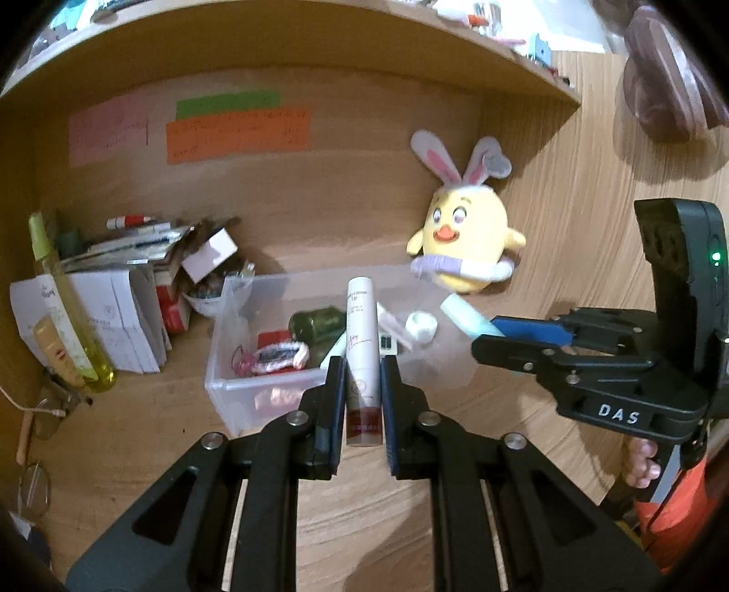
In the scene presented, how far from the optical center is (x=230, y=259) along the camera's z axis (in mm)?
366

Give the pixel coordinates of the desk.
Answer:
[136, 437]

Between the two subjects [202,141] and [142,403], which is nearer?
[142,403]

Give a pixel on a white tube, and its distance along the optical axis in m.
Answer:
[361,359], 0.118 m

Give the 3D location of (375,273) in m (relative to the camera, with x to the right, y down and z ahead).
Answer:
(0.015, -0.026, 0.354)

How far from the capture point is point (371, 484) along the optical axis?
18.9cm

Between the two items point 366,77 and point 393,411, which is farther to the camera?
point 366,77

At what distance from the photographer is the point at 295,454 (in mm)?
69

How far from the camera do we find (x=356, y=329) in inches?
5.07

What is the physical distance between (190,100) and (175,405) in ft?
1.230

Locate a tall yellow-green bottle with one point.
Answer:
(68, 310)

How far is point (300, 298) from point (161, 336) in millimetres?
186

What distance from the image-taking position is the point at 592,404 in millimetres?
80

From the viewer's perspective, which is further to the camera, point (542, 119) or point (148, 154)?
point (542, 119)

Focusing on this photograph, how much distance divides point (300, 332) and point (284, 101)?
0.310 metres

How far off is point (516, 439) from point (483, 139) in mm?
496

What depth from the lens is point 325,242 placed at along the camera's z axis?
0.447 m

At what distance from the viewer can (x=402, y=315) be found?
15.54 inches

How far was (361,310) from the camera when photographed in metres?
0.136

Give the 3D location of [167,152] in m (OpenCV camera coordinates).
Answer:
(-0.266, -0.192, 0.273)
